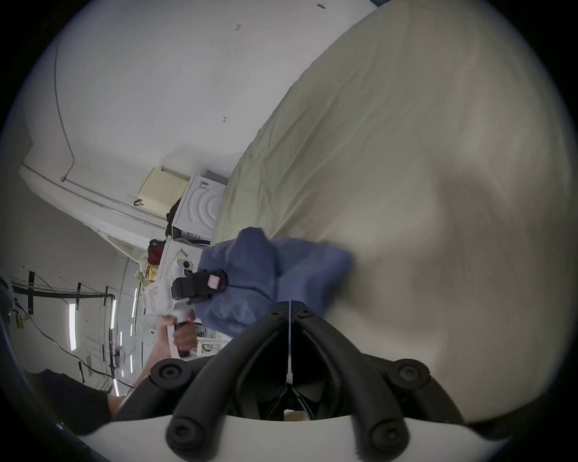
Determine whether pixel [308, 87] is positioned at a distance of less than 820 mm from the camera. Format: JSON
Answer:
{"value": true}
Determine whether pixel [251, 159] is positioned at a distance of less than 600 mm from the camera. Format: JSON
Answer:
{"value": false}
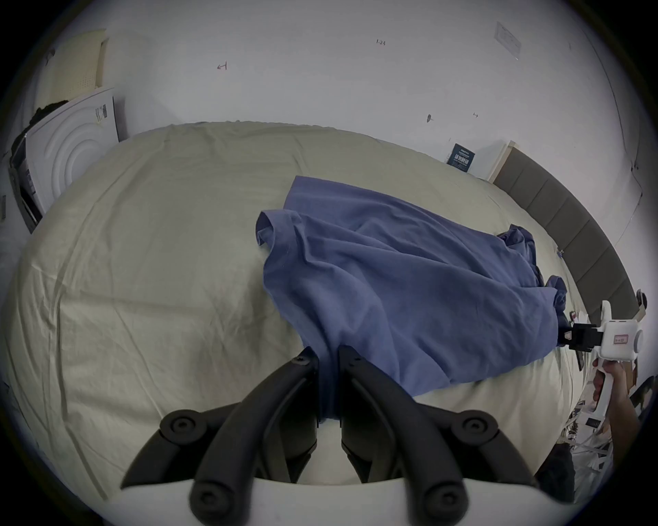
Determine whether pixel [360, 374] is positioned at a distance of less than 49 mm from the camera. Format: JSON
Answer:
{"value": false}
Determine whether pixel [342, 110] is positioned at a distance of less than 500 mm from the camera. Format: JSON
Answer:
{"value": false}
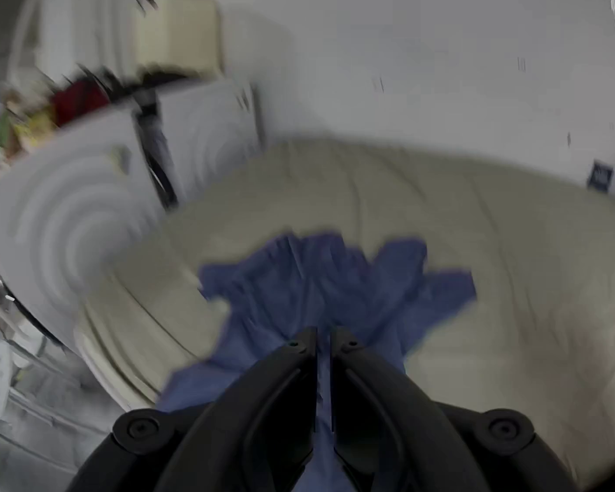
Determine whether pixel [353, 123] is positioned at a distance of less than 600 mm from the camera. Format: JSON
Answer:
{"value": false}
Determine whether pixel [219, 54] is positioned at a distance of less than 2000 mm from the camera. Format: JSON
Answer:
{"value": true}
